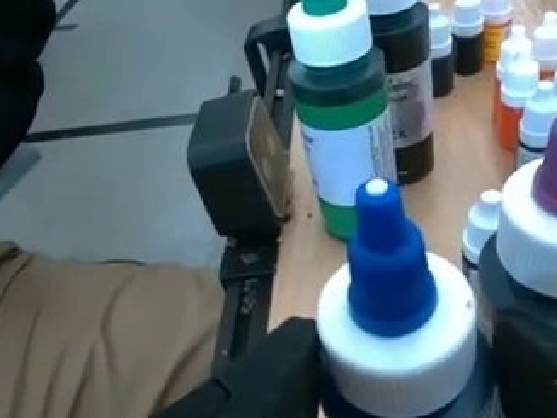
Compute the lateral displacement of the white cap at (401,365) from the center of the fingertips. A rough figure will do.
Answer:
Left: 3 millimetres
